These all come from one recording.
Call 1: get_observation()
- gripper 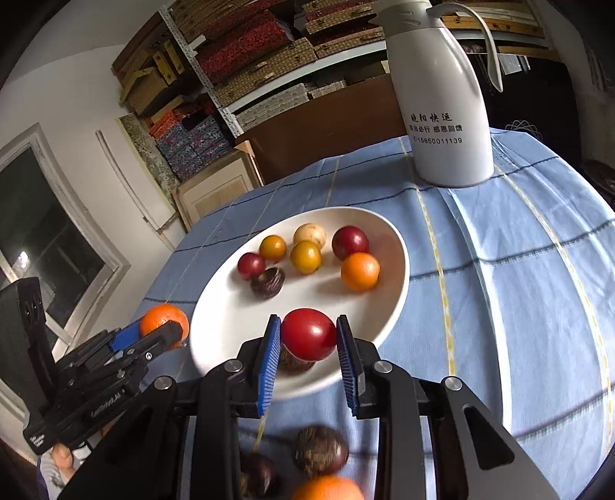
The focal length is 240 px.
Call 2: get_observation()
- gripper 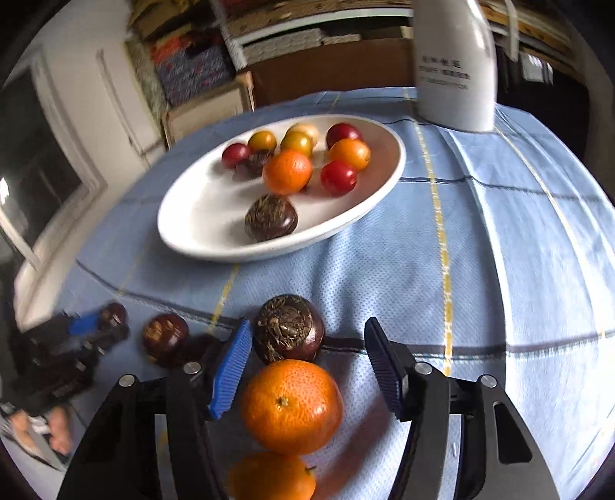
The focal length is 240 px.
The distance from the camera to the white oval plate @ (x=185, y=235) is 19.6 cm.
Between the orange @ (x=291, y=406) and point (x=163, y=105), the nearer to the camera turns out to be the orange @ (x=291, y=406).
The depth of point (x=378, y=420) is 9.7 cm.
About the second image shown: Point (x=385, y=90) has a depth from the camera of 42.9 cm.
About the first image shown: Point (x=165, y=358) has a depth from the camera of 29.3 cm.
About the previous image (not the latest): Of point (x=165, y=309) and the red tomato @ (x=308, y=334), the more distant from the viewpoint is point (x=165, y=309).
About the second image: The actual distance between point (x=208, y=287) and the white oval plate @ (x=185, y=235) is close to 5.8 cm.
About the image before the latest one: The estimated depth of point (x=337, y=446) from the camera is 12.3 cm.
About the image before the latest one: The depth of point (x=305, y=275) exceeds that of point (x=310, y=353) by 16.5 cm.
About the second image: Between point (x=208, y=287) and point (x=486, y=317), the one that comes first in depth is point (x=486, y=317).
